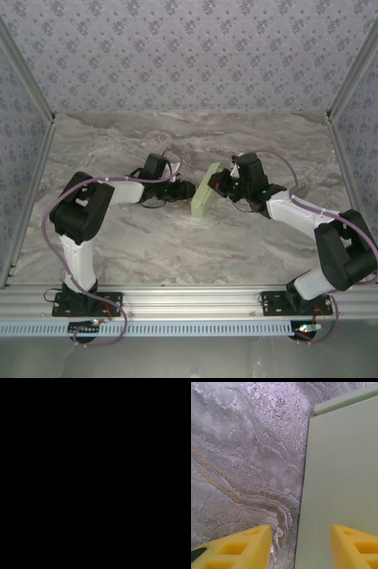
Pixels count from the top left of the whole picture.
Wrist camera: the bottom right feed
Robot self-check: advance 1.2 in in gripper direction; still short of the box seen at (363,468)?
no
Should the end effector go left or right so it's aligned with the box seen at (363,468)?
right
